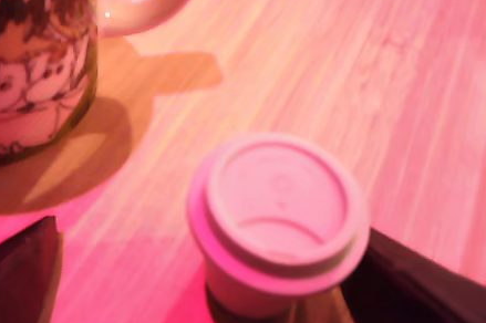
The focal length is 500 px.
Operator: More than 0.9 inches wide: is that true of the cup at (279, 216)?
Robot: yep
